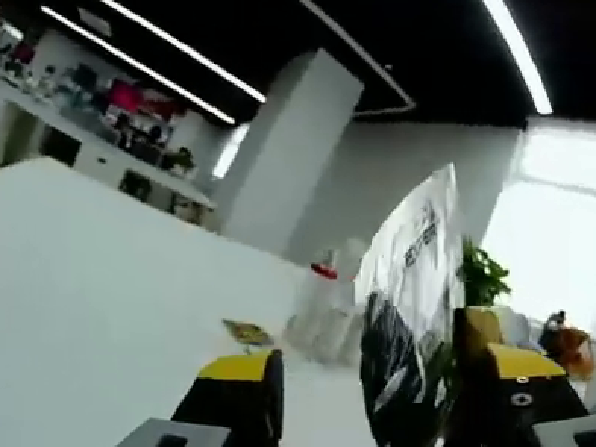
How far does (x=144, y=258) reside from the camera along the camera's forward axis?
53.4 cm

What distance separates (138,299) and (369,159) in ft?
12.18

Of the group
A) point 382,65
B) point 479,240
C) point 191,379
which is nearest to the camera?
point 191,379

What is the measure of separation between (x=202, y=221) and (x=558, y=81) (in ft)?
11.96

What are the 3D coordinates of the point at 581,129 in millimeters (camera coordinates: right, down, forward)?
(2387, -803, 1871)

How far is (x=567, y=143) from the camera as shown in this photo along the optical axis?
1.96m

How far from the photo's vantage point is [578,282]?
1.64 metres

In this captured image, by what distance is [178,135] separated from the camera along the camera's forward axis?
547.8cm

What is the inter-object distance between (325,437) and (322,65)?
3256 mm

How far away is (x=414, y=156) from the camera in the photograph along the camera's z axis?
3272 mm

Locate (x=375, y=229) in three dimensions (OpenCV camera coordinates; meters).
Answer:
(0.812, 0.067, 3.325)

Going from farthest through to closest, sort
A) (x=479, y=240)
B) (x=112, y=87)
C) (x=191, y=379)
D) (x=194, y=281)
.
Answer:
(x=112, y=87) > (x=479, y=240) > (x=194, y=281) > (x=191, y=379)

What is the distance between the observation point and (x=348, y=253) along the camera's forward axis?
1.643ft

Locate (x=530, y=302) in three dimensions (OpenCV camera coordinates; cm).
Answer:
(168.9, 63.6, 189.9)

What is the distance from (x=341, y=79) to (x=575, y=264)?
9.231ft

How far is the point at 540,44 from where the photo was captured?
1.58 metres

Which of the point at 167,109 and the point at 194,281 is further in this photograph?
the point at 167,109

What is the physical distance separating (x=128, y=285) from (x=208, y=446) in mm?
400

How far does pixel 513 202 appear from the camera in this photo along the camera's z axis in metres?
2.26

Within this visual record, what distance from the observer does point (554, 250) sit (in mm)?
1863

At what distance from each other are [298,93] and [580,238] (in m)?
2.81

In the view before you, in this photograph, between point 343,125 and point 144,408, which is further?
point 343,125
